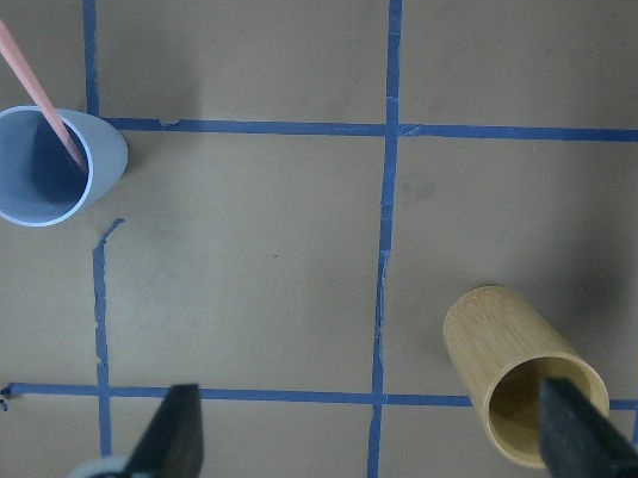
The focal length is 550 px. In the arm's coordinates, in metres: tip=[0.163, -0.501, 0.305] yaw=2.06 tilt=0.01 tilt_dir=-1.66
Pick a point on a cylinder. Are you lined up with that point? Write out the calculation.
Cylinder: pixel (502, 346)
Spot straight below the gripper: (344, 222)
Gap right in the image ≈ 0.103 m
Gap up in the image ≈ -0.072 m
Image right, in the arm's axes = (cos(yaw), sin(yaw)) = (cos(2.06), sin(2.06)) = (-0.470, 0.883)
Image up, in the arm's axes = (-sin(yaw), cos(yaw)) = (-0.883, -0.470)
Move = gap right × image right + gap up × image up = 0.103 × (-0.470, 0.883) + (-0.072) × (-0.883, -0.470) = (0.015, 0.125) m
Goal = tip + move = (0.163, -0.501) + (0.015, 0.125) = (0.178, -0.376) m
Distance to move = √(0.015² + 0.125²) = 0.126 m
Lined up (within 0.02 m)? 0.126 ≥ 0.02, so no
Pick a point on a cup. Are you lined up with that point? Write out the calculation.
Cup: pixel (28, 179)
Spot straight below the gripper: (344, 222)
Gap right in the image ≈ -0.232 m
Gap up in the image ≈ 0.047 m
Image right, in the arm's axes = (cos(yaw), sin(yaw)) = (cos(2.06), sin(2.06)) = (-0.470, 0.883)
Image up, in the arm's axes = (-sin(yaw), cos(yaw)) = (-0.883, -0.470)
Move = gap right × image right + gap up × image up = -0.232 × (-0.470, 0.883) + 0.047 × (-0.883, -0.470) = (0.068, -0.227) m
Goal = tip + move = (0.163, -0.501) + (0.068, -0.227) = (0.231, -0.728) m
Distance to move = √(0.068² + (-0.227)²) = 0.237 m
Lined up (within 0.02 m)? 0.237 ≥ 0.02, so no
